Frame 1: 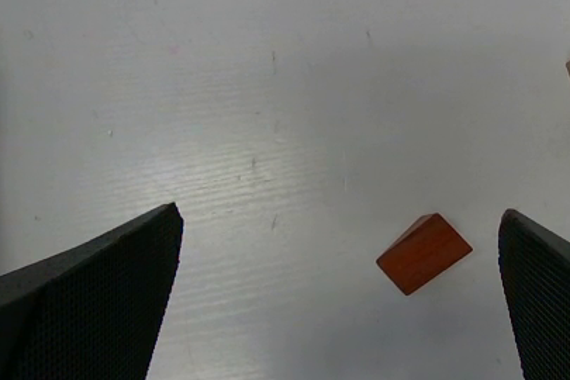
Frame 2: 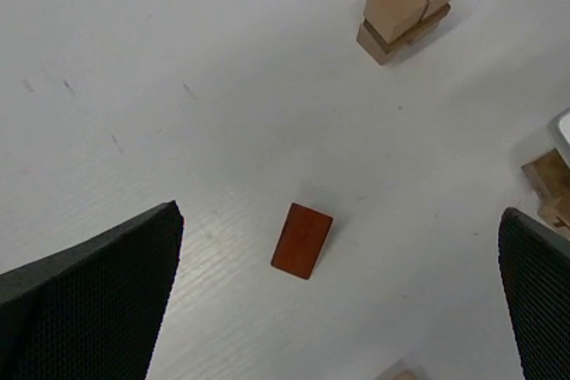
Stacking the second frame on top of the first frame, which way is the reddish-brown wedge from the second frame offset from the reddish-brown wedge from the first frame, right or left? left
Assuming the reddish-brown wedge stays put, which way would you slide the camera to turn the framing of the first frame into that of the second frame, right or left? right
